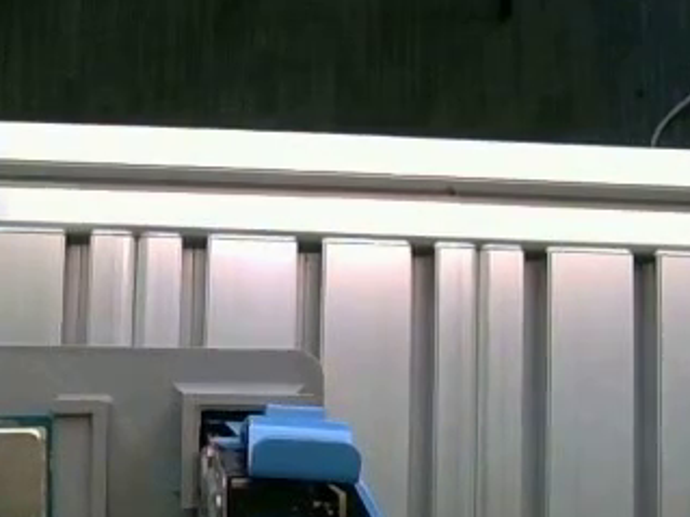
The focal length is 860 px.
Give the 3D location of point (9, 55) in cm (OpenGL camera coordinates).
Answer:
(-43.7, 26.7, -108.9)

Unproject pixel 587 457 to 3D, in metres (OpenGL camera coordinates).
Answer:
(0.083, -0.069, -0.305)

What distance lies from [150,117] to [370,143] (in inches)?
33.74

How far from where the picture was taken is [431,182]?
30.9cm

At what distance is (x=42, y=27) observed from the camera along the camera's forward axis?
1101mm

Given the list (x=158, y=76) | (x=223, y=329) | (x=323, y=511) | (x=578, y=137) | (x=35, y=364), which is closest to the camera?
(x=323, y=511)

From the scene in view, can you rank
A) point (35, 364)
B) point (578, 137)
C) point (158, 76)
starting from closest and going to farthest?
point (35, 364) < point (158, 76) < point (578, 137)

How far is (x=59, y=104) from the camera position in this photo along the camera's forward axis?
1.091 metres

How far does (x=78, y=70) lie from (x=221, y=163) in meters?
0.890

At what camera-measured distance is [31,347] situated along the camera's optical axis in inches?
10.51

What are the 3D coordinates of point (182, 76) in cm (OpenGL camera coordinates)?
(-21.4, 23.7, -112.4)

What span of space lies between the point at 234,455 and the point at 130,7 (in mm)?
1075

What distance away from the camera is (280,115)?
113.9 cm

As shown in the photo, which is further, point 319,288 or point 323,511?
point 319,288

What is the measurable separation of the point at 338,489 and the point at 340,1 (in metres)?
1.107

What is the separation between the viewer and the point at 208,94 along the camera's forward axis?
1.127 meters

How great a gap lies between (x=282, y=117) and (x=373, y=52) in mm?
150

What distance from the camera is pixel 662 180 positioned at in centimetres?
32.2

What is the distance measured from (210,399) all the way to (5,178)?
10.8cm

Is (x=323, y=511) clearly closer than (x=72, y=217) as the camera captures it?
Yes

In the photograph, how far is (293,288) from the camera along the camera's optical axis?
0.962 feet

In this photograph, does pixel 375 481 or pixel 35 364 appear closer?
pixel 35 364

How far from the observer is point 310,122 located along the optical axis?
3.758 feet
